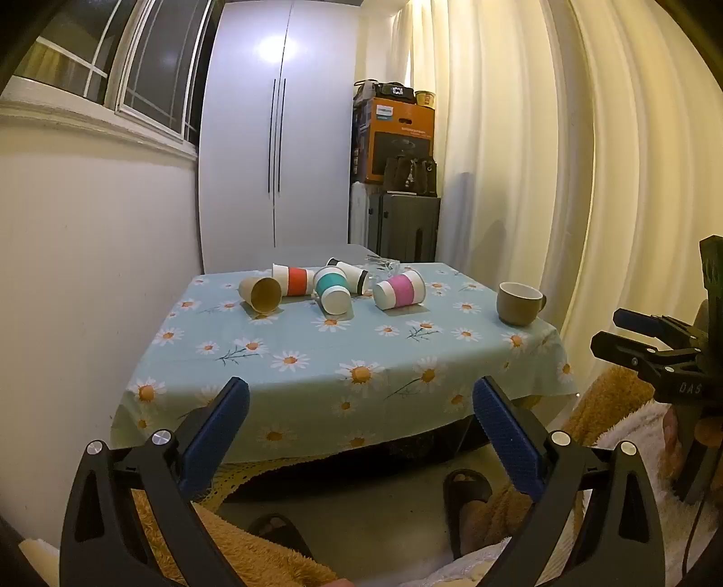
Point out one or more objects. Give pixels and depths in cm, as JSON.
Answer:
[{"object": "brown mug", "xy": [519, 304], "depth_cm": 48.6}, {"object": "suitcase", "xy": [404, 225], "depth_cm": 144.5}, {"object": "light blue daisy cloth", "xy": [316, 361], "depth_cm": 38.8}, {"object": "white cabinet", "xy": [275, 135], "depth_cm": 147.7}]

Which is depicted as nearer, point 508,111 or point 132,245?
point 132,245

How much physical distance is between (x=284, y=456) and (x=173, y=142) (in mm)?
1451

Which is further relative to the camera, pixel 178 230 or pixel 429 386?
pixel 178 230

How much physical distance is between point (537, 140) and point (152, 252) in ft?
5.399

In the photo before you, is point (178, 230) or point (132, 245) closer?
point (132, 245)

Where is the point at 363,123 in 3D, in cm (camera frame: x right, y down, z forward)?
(0.3, -111.5, 148.4)

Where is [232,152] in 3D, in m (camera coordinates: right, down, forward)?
(-0.819, -0.936, 1.432)

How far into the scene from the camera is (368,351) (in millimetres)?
418

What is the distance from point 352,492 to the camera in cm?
56.1

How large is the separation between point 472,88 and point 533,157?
1.921 feet

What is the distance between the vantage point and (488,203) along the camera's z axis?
46.25 inches

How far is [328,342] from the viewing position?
0.438 m

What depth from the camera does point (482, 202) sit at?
3.886 ft

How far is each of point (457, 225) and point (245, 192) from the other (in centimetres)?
129.2

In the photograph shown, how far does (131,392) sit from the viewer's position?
0.886 feet

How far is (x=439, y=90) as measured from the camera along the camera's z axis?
130.4cm

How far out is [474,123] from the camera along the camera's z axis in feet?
3.577
